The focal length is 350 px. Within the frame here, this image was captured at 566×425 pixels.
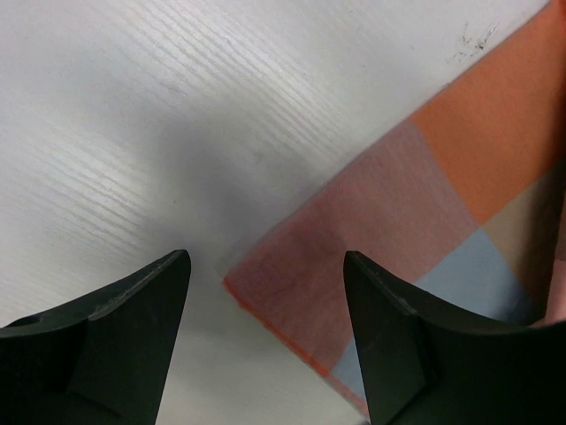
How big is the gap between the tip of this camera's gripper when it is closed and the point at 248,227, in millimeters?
16

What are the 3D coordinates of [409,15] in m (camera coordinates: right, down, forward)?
(0.051, -0.080, 0.134)

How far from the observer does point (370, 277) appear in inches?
4.33

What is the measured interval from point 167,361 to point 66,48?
116 mm

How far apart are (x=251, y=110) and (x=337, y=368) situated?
130mm

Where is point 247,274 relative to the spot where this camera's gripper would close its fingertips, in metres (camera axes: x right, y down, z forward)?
(-0.009, 0.007, 0.002)

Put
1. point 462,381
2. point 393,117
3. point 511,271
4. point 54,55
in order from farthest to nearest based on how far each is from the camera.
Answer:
1. point 511,271
2. point 393,117
3. point 54,55
4. point 462,381

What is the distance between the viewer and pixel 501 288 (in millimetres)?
176

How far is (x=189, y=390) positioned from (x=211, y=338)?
0.030 m

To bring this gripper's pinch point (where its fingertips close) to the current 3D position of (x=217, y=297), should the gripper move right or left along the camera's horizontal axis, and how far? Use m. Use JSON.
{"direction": "left", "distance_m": 0.021}

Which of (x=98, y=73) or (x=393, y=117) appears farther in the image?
(x=393, y=117)

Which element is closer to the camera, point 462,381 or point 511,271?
point 462,381

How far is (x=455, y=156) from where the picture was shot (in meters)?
0.153

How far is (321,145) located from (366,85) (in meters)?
0.030

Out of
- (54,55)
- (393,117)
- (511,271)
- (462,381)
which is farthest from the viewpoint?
(511,271)

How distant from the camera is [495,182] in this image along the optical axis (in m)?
0.159

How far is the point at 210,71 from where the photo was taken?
0.420 ft

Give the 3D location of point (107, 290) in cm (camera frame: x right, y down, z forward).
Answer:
(-4.8, 2.0, 9.6)

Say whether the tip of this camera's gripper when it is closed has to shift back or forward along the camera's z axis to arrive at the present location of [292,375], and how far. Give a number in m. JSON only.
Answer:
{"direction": "forward", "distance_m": 0.021}

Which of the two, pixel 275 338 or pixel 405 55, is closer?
pixel 405 55

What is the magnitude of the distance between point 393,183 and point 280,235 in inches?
2.13

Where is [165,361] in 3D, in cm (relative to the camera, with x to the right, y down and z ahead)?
(-4.0, 5.1, 12.2)

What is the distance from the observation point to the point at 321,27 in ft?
0.428

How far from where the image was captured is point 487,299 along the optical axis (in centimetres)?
17.7

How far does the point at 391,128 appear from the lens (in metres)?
0.145

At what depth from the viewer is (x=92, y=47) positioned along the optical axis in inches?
4.71
